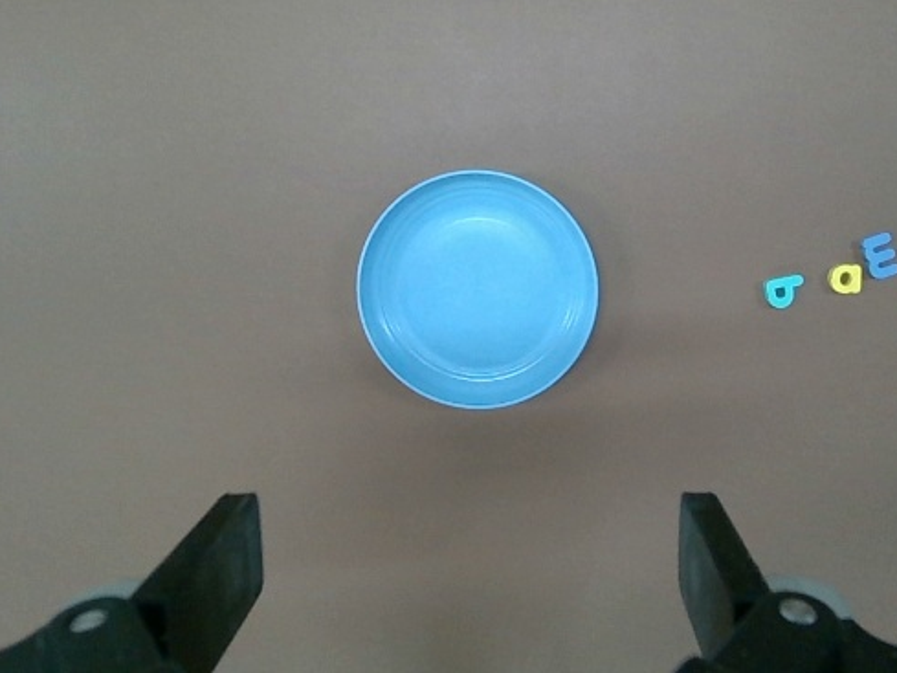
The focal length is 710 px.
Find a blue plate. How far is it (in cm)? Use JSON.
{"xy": [477, 288], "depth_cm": 59.8}
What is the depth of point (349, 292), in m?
0.609
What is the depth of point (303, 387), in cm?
61.7
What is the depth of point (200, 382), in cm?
61.9
